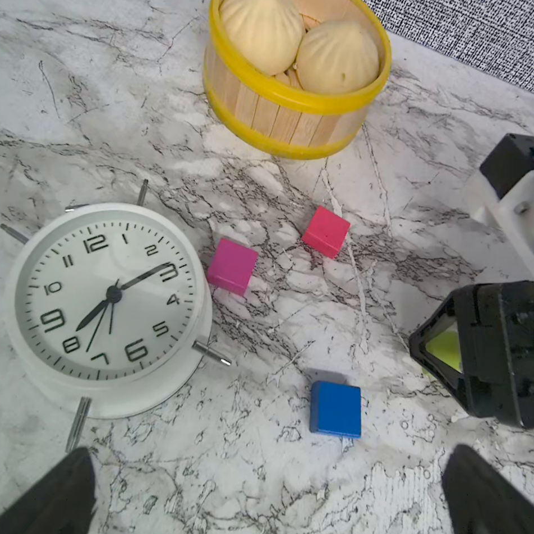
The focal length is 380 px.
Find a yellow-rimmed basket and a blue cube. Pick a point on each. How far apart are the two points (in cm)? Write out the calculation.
Yellow-rimmed basket: pixel (291, 122), depth ≈ 30.7 cm
Blue cube: pixel (336, 400), depth ≈ 24.5 cm
Offset across the image ≈ 19.1 cm
Depth offset = 30.7 − 24.5 = 6.2 cm
Straight-line distance = √(offset across the image² + depth offset²) = √(19.1² + 6.2²) = 20.1 cm
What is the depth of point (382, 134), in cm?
38.4
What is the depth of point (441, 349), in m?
0.255
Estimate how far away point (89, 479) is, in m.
0.091
